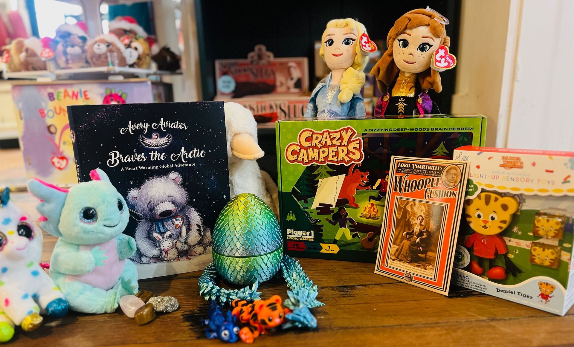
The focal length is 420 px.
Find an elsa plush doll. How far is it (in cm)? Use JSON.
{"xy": [341, 71], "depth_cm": 63.1}
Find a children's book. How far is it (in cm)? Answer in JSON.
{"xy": [159, 175], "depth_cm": 51.1}
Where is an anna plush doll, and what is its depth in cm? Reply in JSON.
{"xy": [411, 65], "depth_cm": 57.3}
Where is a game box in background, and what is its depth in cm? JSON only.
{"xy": [353, 176], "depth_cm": 53.9}
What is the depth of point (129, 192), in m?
0.504
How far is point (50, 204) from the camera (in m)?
0.413
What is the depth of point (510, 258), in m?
0.450
